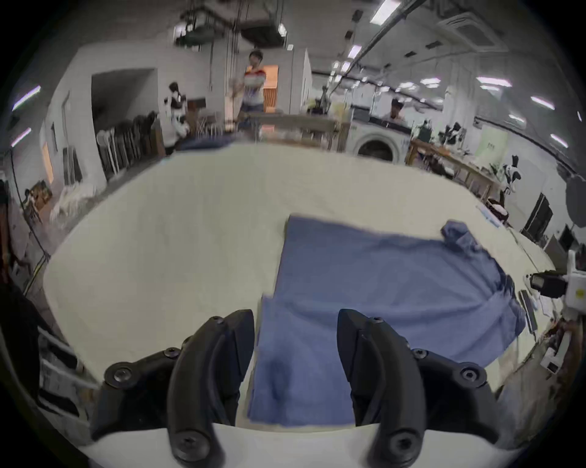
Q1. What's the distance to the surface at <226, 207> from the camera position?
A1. Roughly 38 cm.

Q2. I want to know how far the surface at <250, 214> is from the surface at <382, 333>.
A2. It comes to 34 cm.

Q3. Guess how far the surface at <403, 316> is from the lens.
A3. It's about 21 cm away.

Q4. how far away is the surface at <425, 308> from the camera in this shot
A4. 22 cm.

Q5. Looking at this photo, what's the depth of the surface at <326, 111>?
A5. 231 cm or so.

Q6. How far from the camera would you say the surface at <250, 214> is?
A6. The depth is 37 cm.

